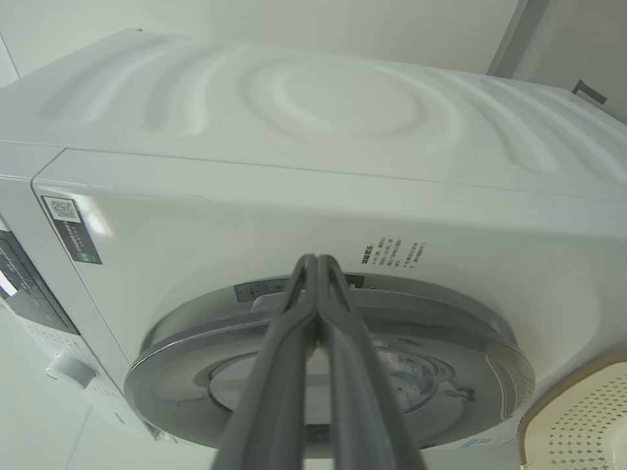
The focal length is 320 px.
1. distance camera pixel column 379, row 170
About 0.211 meters.
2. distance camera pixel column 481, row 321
About 0.223 meters.
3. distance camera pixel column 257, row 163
About 0.200 meters.
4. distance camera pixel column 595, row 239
About 0.204 meters.
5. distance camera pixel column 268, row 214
About 0.181 meters.
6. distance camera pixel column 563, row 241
About 0.204 meters.
